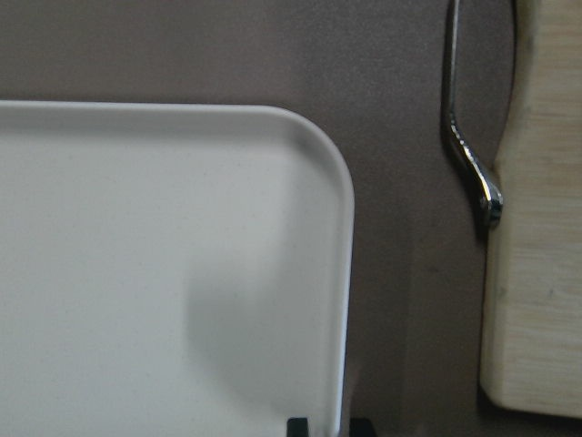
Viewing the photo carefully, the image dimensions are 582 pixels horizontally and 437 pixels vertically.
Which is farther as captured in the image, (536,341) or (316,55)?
(316,55)

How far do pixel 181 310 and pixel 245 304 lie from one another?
26 mm

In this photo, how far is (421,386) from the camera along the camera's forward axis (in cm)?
14.8

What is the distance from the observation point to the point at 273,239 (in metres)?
0.159

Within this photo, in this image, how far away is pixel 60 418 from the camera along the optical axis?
172mm

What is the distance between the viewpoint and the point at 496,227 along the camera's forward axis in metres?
0.137

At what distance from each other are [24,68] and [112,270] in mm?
98

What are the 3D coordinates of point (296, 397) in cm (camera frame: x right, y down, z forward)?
(0.2, 6.8, 15.7)

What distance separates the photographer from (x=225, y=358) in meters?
0.161

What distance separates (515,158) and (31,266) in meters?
0.190

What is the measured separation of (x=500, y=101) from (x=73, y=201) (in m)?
0.168

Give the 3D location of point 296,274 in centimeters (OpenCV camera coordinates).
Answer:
(0.2, 2.2, 15.8)

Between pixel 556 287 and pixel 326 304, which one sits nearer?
pixel 556 287

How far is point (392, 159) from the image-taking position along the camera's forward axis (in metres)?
0.151

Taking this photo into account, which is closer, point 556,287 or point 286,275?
point 556,287

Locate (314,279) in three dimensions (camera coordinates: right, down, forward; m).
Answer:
(0.009, 0.023, 0.157)

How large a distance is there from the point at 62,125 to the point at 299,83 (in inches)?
3.93

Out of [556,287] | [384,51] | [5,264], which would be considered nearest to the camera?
[556,287]

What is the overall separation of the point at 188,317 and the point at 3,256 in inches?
3.43

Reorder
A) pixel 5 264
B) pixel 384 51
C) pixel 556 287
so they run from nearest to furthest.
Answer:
1. pixel 556 287
2. pixel 384 51
3. pixel 5 264

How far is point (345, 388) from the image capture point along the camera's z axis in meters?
0.153

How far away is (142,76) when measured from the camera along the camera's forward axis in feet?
0.551

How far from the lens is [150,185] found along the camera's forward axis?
168 mm
